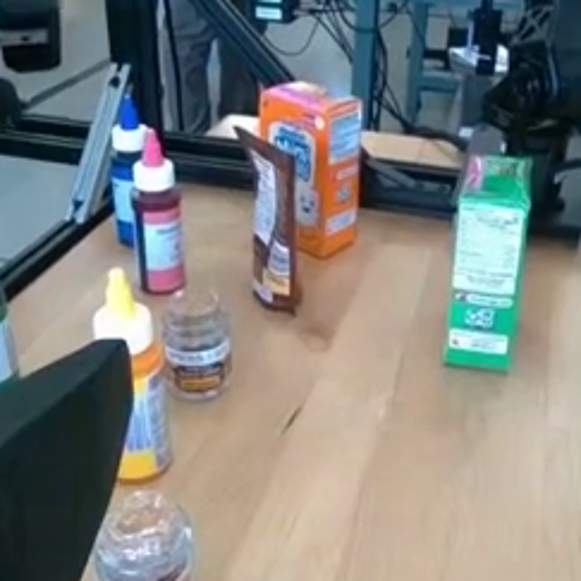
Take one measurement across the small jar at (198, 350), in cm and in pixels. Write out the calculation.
True size ≈ 6.6 cm
Endpoints: (198, 290), (198, 400)
Apparent size = 400 - 290 = 110 px
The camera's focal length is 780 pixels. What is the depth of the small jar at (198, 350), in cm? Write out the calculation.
Depth = focal length · true size / apparent size = 780 · 6.6 / 110 = 46.8 cm
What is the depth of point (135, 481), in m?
0.405
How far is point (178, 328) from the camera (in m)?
0.445
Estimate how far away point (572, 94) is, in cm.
60.0
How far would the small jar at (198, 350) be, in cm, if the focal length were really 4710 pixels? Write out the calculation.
Depth = focal length · true size / apparent size = 4710 · 6.6 / 110 = 282.6 cm
